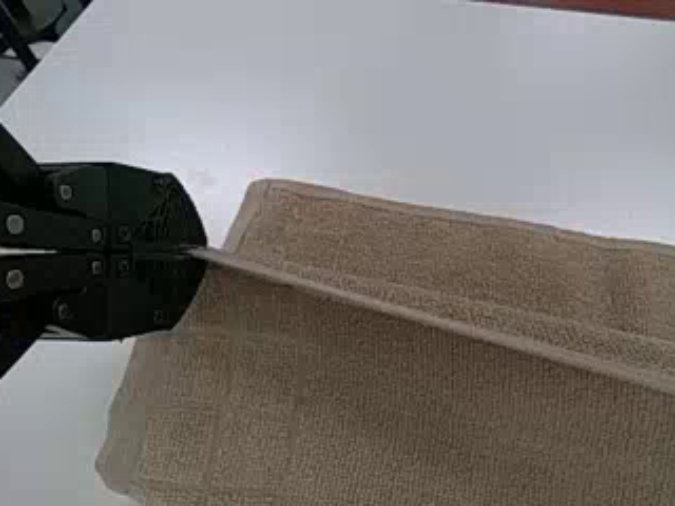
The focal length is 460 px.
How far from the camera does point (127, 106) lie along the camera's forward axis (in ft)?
1.097

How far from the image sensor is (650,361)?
19.8cm

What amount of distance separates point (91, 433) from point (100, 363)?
0.034m

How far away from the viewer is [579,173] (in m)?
0.286

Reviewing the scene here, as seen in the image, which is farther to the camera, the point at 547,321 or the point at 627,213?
the point at 627,213

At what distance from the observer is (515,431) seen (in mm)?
192

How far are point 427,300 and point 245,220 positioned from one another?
0.112 metres

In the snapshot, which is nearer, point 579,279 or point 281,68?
point 579,279

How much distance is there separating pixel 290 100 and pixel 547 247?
8.03 inches

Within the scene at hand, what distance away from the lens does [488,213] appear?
27.1cm

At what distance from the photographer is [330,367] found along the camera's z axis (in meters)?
0.212

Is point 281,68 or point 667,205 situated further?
point 281,68

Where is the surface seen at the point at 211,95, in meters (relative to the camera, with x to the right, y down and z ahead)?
(-0.092, -0.115, 0.338)

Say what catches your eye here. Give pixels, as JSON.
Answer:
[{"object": "hem", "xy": [543, 351]}]

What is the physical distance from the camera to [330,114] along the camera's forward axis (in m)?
0.321

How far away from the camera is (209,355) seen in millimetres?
221

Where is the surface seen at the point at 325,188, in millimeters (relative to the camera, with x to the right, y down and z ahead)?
(-7, -39, 279)

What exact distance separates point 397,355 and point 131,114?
25.7cm
